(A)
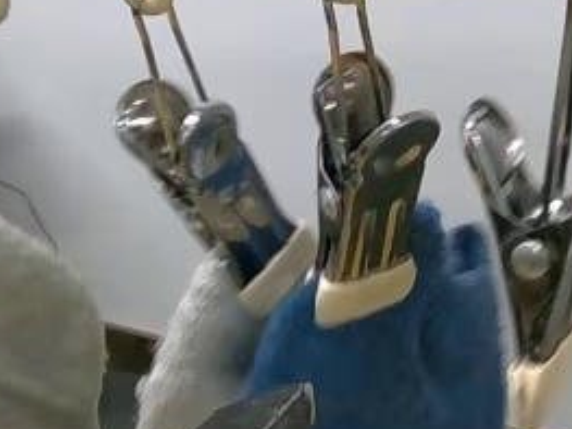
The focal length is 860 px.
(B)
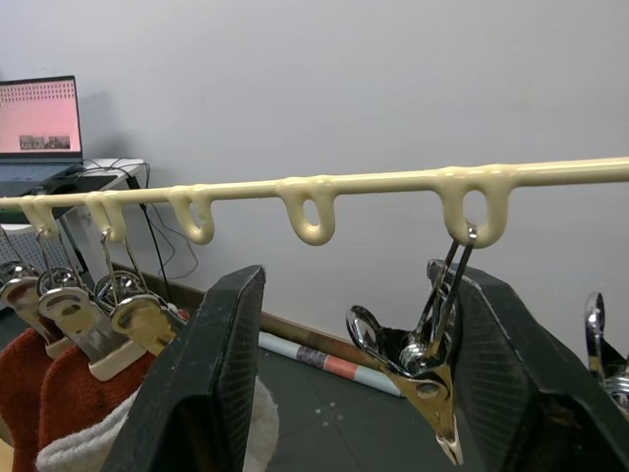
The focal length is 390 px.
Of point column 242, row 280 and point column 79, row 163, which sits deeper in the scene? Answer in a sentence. Point column 79, row 163, it's more distant.
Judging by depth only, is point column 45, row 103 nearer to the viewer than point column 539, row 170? no
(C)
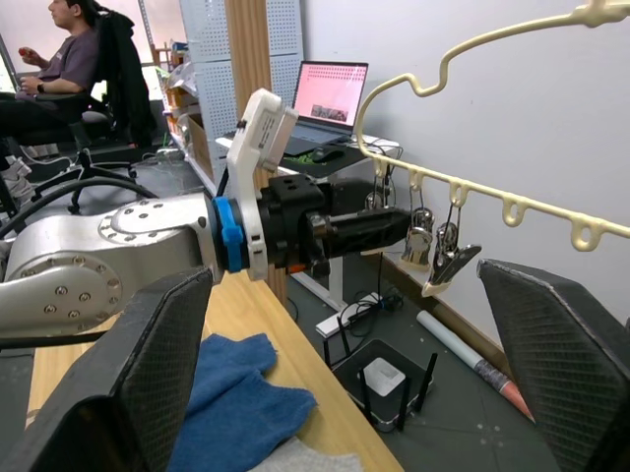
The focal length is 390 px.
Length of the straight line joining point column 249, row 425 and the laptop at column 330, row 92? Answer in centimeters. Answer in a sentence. I get 123.0 centimeters.
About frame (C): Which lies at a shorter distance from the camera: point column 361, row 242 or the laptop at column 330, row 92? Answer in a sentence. Point column 361, row 242 is in front.
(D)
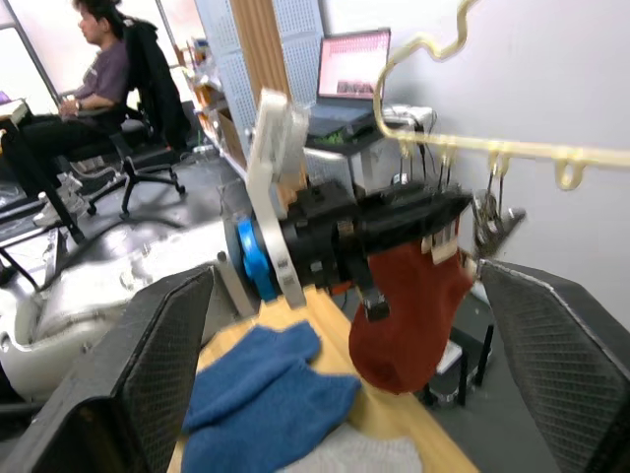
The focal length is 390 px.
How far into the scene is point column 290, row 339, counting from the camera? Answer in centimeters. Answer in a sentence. It's roughly 43.1 centimeters from the lens.
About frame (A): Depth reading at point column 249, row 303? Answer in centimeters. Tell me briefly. Close to 20.2 centimeters.
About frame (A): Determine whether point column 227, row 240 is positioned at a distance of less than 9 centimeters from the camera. no
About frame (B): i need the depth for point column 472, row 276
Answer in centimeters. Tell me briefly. Roughly 8.4 centimeters from the viewpoint.
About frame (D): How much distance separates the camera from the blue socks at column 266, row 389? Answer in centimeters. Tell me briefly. 38.6 centimeters or so.
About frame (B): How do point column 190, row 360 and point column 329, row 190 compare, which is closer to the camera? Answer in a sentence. It looks like point column 190, row 360 is nearer.
